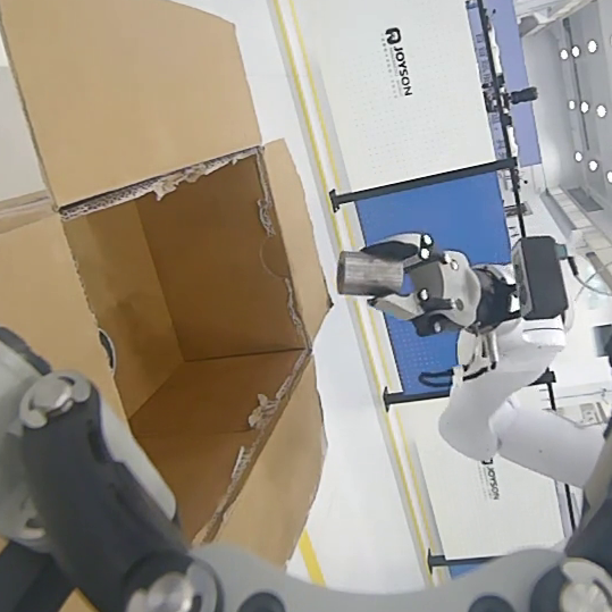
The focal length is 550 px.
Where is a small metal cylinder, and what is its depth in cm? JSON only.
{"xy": [359, 271], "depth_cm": 45.7}
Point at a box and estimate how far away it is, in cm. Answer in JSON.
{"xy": [167, 246], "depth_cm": 58.9}
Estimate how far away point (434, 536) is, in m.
3.87
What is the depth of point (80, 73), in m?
0.28
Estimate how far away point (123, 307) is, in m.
0.53
